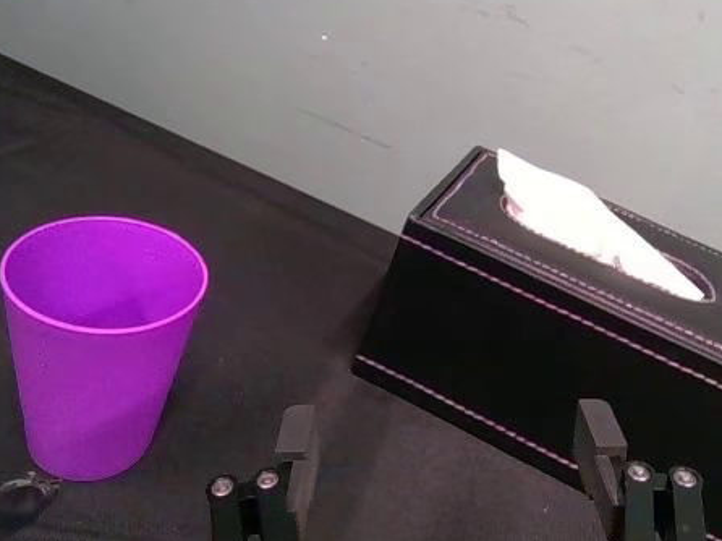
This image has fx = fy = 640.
<question>What's the distance to the purple cup from the camera position, in inches? Format: JSON</question>
<answer>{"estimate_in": 9.7}</answer>
<question>What's the span of the purple cup along its longest direction, in inches? Format: JSON</question>
<answer>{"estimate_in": 3.7}</answer>
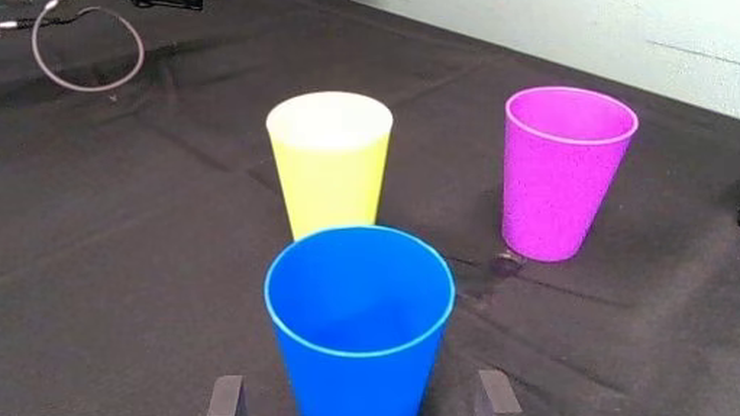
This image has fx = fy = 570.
<question>What's the distance to the blue cup near [358, 296] from the camera position, in inches? Format: JSON</question>
<answer>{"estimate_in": 9.2}</answer>
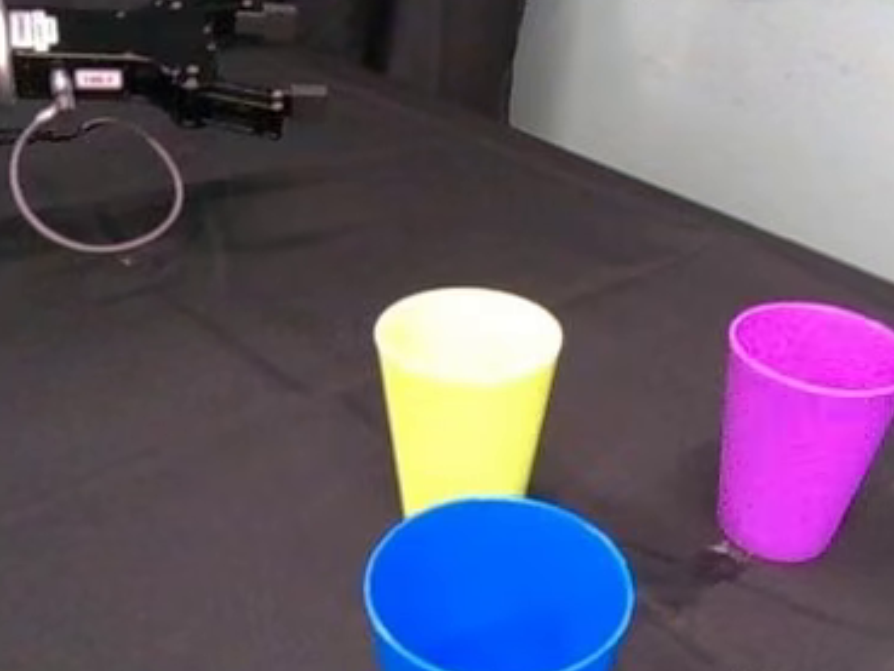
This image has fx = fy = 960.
<question>What's the distance to the blue cup near [495, 597] from the camera position, in inches? Format: JSON</question>
<answer>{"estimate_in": 10.5}</answer>
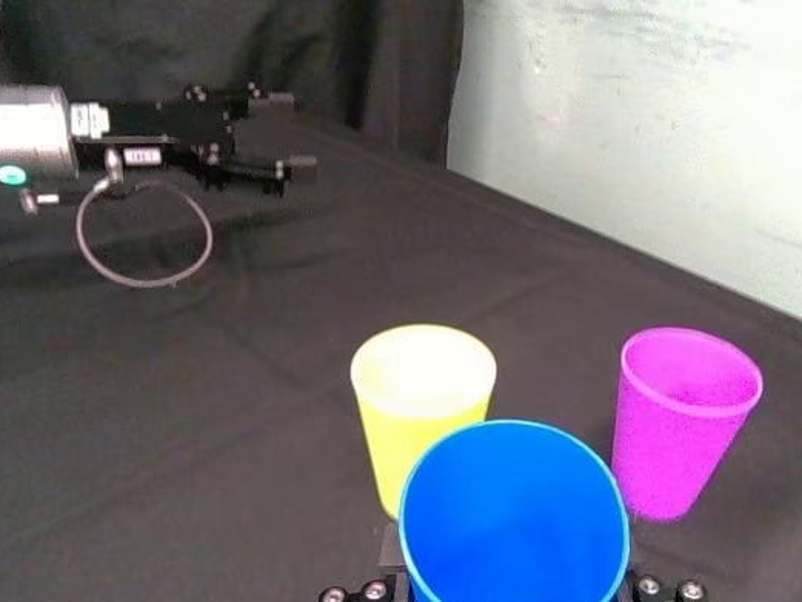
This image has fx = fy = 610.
<question>What's the distance to the blue cup near [514, 527] from the camera position, in inches? Format: JSON</question>
<answer>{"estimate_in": 7.5}</answer>
